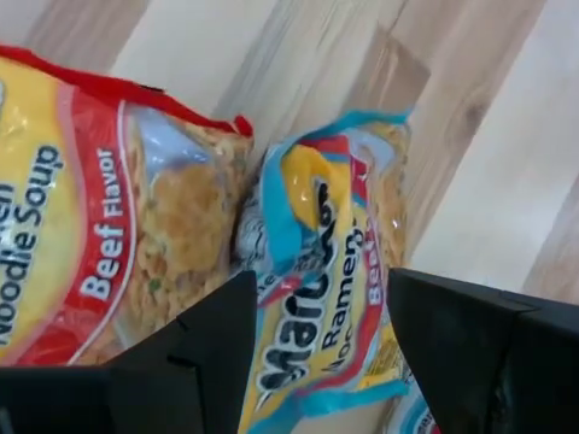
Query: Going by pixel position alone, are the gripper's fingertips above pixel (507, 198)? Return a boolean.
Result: False.
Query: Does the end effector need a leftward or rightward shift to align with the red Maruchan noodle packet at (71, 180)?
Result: Left.
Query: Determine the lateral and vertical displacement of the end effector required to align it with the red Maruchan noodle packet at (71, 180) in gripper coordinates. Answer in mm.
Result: 83 millimeters to the left / 23 millimeters up.
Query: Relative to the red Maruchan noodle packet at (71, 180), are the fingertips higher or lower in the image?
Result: Lower.
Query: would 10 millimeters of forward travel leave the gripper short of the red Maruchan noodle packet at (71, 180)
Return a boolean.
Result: True
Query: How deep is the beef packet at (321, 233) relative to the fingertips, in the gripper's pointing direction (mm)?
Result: About 23 millimeters.
